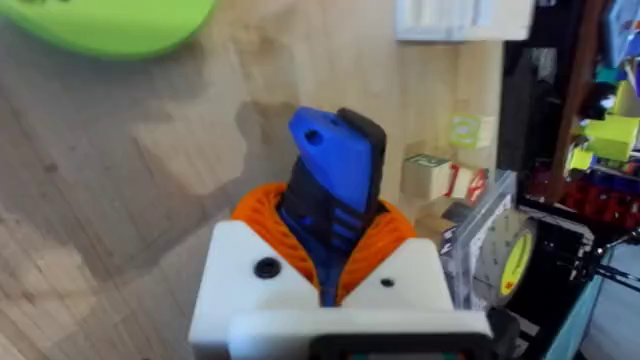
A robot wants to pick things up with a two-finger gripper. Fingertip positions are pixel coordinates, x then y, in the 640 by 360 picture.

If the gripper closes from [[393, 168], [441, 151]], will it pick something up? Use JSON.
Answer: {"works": true}

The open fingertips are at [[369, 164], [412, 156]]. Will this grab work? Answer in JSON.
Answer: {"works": false, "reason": "finger_hits_object"}

